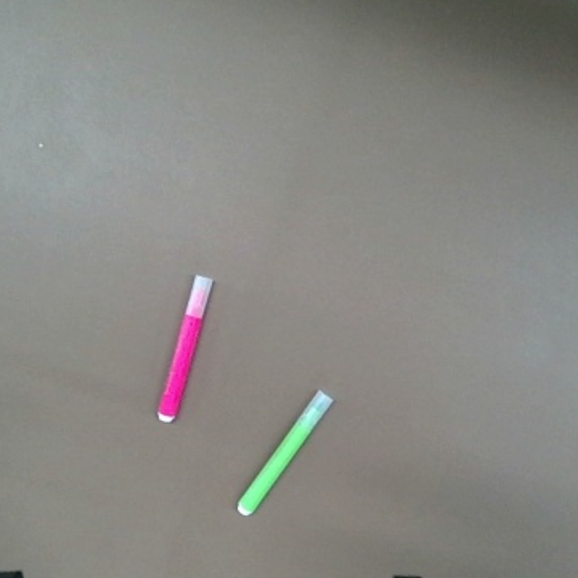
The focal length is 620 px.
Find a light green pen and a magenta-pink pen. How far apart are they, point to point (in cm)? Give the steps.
Light green pen: at (321, 402), depth ~ 54.9 cm
Magenta-pink pen: at (190, 331), depth ~ 54.7 cm
Offset across the image ~ 13.1 cm
Depth offset = 54.9 - 54.7 = 0.2 cm
Total distance = sqrt(offset across the image**2 + depth offset**2) = sqrt(13.1**2 + 0.2**2) = 13.1 cm
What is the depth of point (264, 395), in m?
0.557
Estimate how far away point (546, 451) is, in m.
0.553
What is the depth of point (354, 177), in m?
0.531
